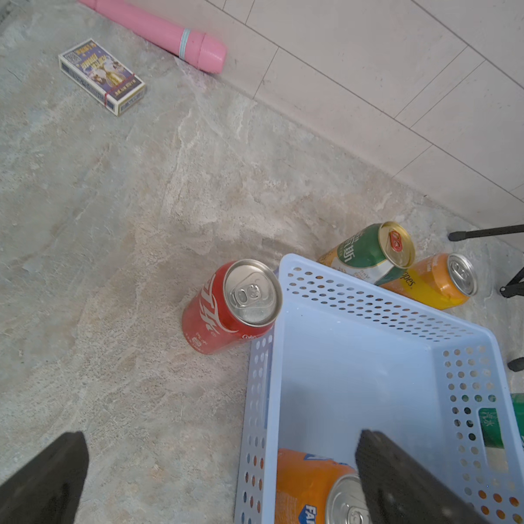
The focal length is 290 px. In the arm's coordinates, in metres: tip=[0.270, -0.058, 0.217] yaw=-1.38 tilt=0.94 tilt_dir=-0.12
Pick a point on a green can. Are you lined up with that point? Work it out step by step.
Green can: at (377, 253)
Where the gripper would land, going straight down: (137, 421)
Gap right in the picture ≈ 0.223 m
Gap up in the picture ≈ 0.154 m
Picture right, in the arm's axes = (cos(yaw), sin(yaw)) = (cos(-1.38), sin(-1.38)) = (0.190, -0.982)
Picture up, in the arm's axes = (-sin(yaw), cos(yaw)) = (0.982, 0.190)
Move = gap right × picture right + gap up × picture up = 0.223 × (0.190, -0.982) + 0.154 × (0.982, 0.190) = (0.194, -0.190) m
Target = tip + move = (0.270, -0.058) + (0.194, -0.190) = (0.464, -0.248) m
Length of the move = √(0.194² + (-0.190)²) = 0.272 m
Lined up (within 0.02 m)? 0.272 ≥ 0.02, so no
